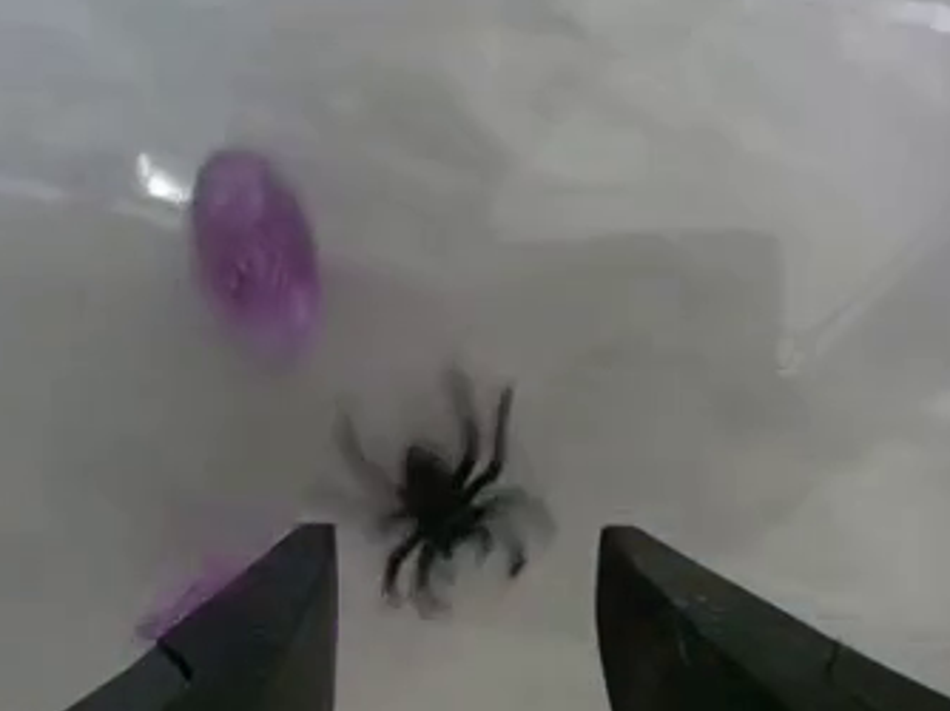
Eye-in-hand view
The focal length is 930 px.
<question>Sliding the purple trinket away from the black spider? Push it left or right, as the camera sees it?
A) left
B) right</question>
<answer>A</answer>
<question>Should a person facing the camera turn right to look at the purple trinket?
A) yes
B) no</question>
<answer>A</answer>
